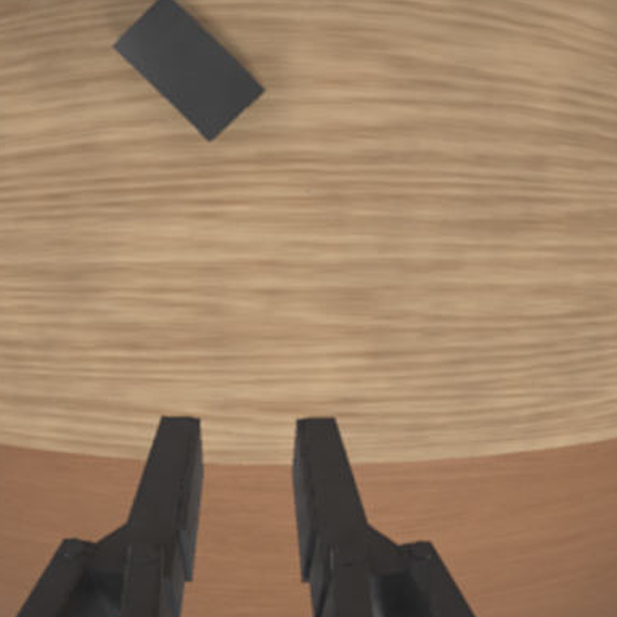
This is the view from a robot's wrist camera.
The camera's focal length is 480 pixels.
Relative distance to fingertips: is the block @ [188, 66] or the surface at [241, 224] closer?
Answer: the surface at [241, 224]
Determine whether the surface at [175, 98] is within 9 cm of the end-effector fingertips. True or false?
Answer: false
